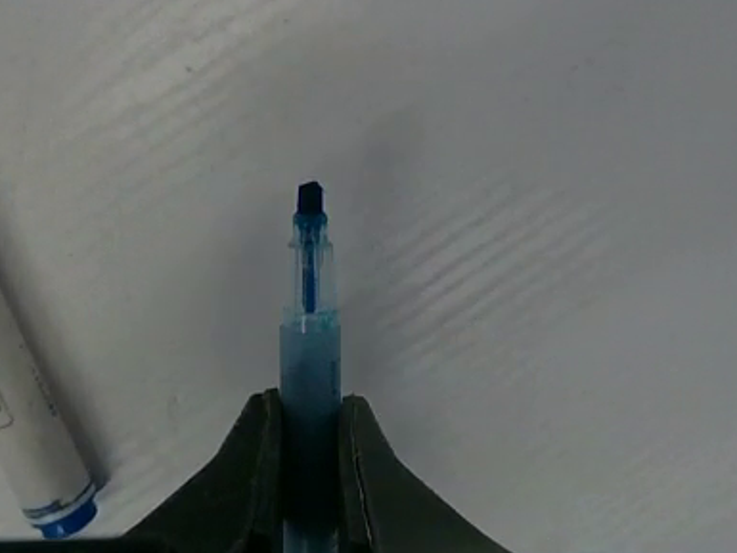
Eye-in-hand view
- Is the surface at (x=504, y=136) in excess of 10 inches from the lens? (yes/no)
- No
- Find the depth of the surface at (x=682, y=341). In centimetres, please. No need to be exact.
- 17 centimetres
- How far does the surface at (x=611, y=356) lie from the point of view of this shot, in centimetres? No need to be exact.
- 17 centimetres
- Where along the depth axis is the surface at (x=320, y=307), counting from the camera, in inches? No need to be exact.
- 5 inches
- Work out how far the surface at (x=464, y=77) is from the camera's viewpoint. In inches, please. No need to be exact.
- 6 inches
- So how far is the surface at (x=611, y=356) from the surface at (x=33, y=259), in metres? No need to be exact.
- 0.13 metres
